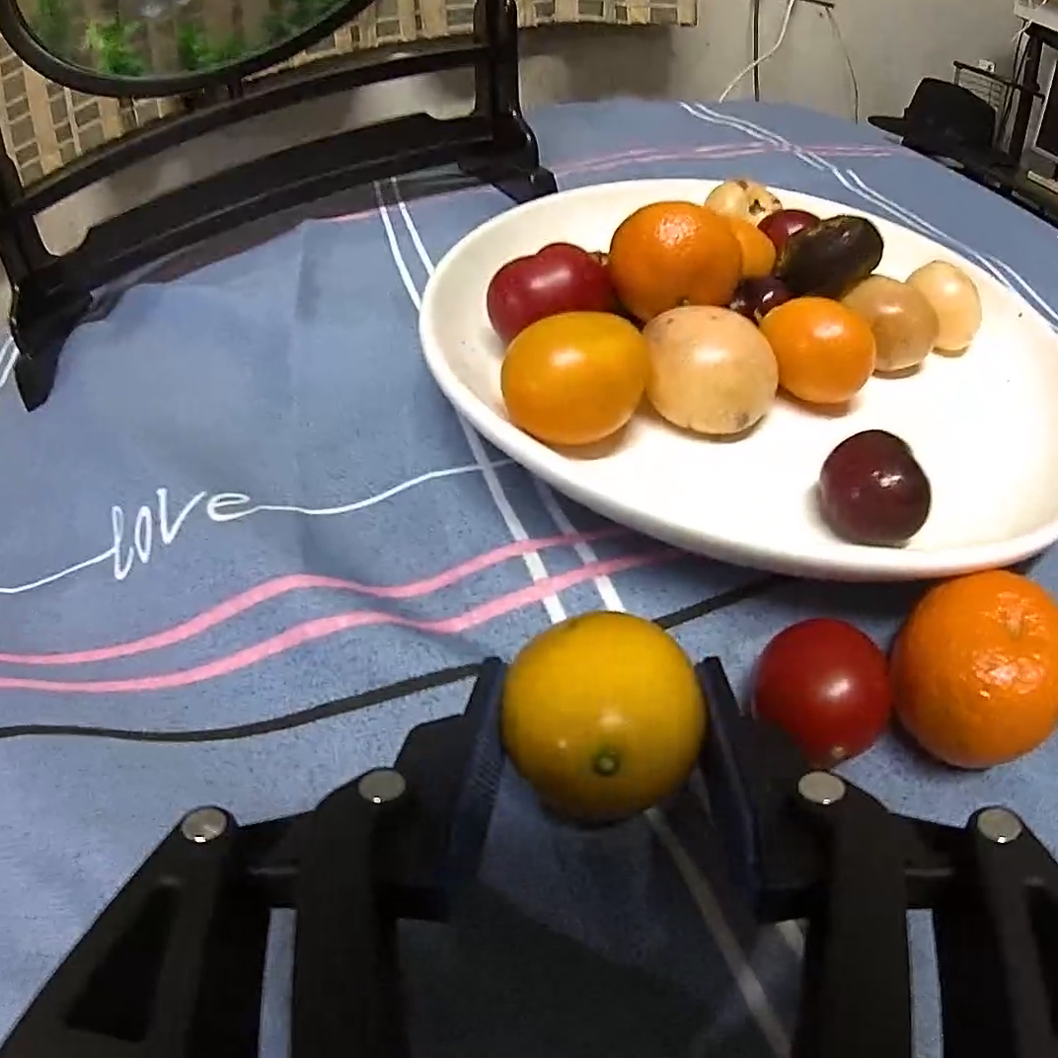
1. Seen from the camera, does reaching the yellow citrus fruit @ (601,716) from its right put the hand between the dark plum and the yellow citrus fruit @ (601,716)?
Yes.
2. If the two vertical halves of the frame changed places, would the orange tangerine @ (983,670) be found to the left of the centre line?
Yes.
3. Which way would a fan aimed from the dark plum at the yellow citrus fruit @ (601,716) push the air, left or right as seen by the camera?
Left.
4. If y grows downward from the top of the photo, does the orange tangerine @ (983,670) have a smaller y than the dark plum?
No.
